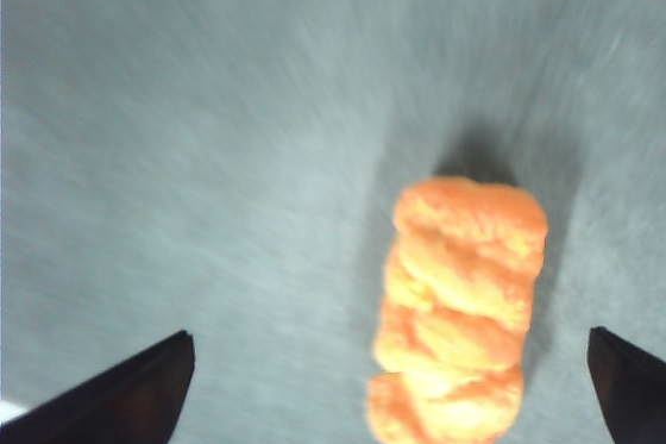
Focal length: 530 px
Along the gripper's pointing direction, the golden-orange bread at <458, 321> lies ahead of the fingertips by 55 millimetres.
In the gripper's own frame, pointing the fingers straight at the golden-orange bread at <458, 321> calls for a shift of 23 millimetres right and 28 millimetres down.
